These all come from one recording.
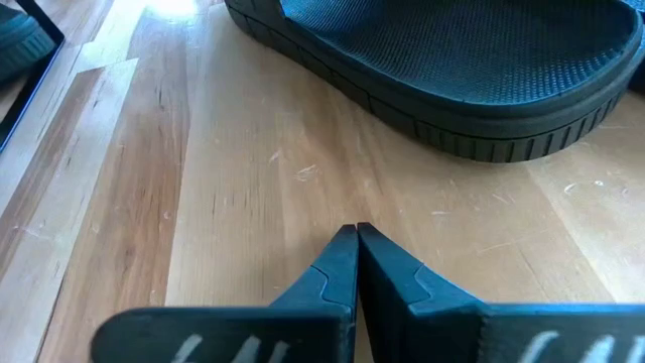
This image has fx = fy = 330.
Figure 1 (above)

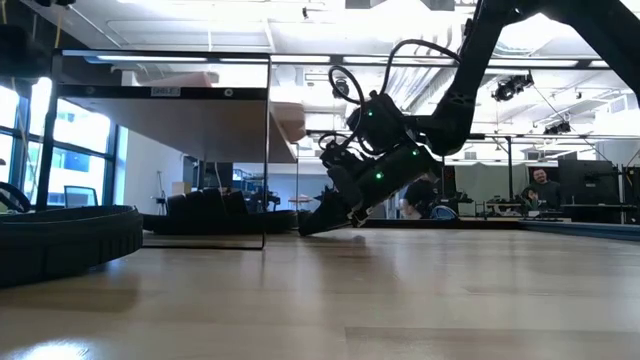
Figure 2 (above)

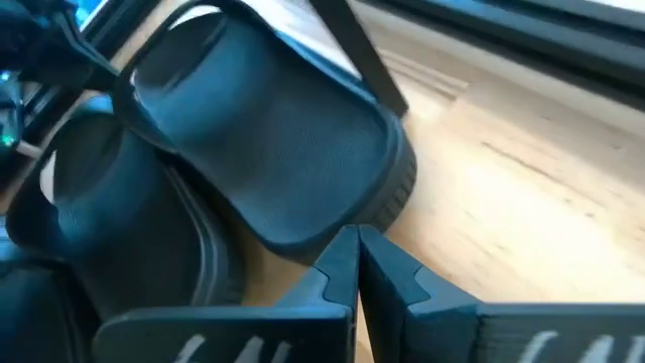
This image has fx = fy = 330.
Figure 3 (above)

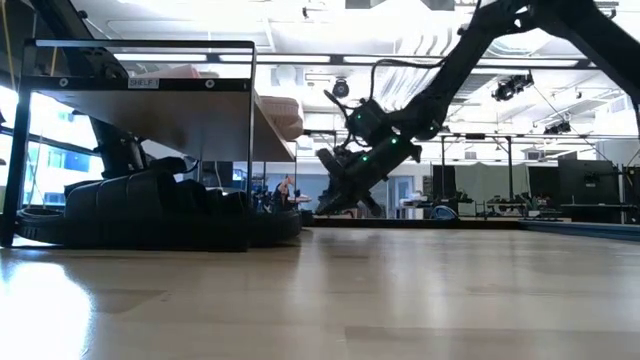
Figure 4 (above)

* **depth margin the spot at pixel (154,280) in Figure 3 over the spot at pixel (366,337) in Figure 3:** 1.5 in
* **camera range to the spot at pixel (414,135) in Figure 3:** 6.1 in
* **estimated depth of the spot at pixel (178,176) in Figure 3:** 7.2 in
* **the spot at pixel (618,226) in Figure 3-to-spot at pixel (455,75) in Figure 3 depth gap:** 1.9 in
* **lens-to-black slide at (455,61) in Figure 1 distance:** 4.5 in
